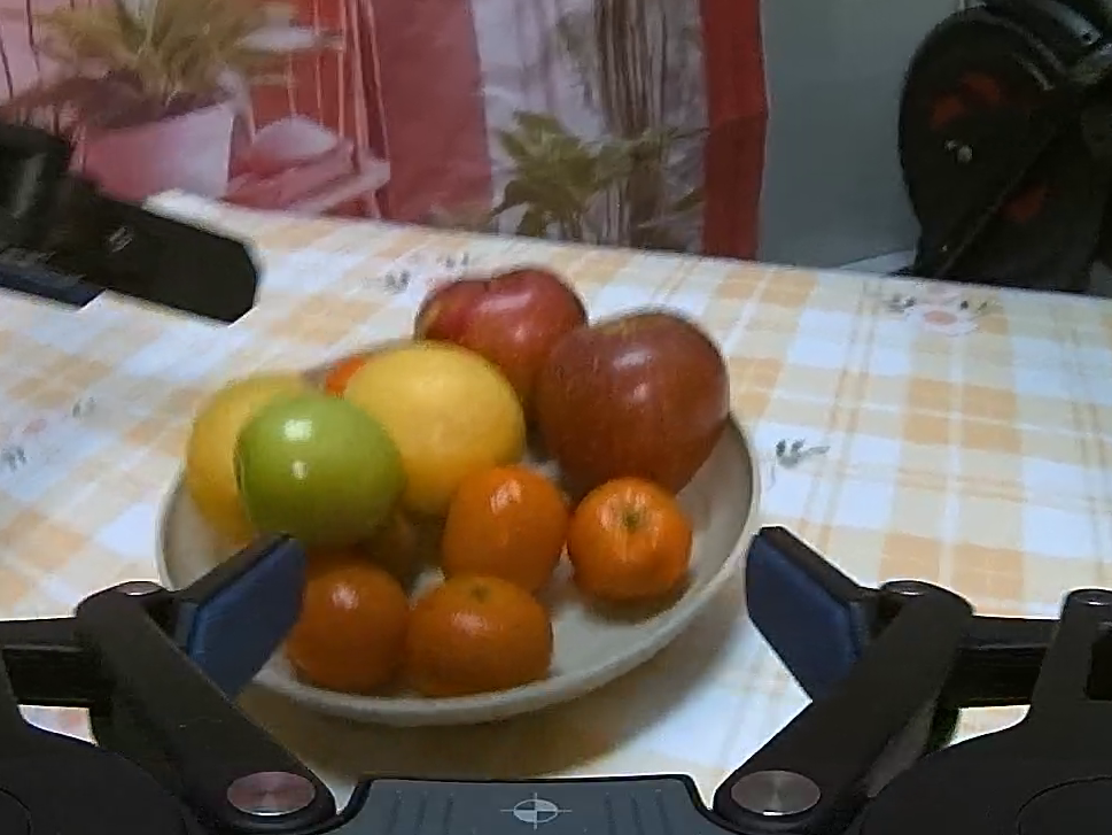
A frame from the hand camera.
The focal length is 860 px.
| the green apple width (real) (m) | 0.046 |
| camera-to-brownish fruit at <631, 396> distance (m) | 0.257 |
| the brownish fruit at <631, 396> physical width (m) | 0.062 |
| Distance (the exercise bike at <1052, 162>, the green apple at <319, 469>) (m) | 1.210 |
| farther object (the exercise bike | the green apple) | exercise bike |
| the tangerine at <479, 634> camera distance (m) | 0.206 |
